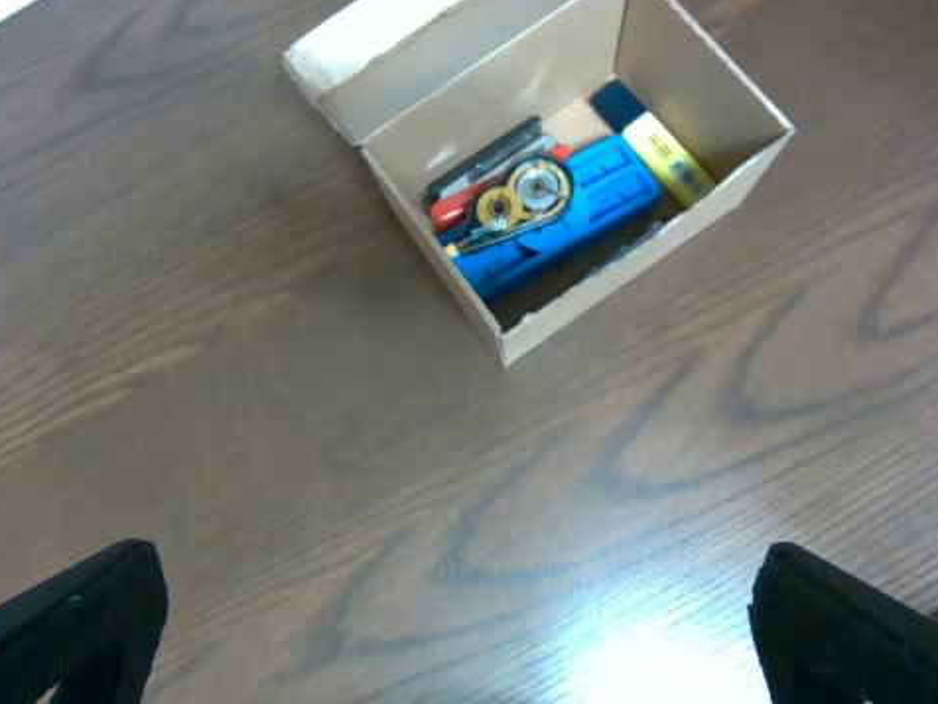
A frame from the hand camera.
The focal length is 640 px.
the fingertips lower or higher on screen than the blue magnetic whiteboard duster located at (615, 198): lower
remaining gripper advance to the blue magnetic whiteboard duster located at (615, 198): 343 millimeters
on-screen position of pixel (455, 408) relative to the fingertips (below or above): above
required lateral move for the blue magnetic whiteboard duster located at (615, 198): right
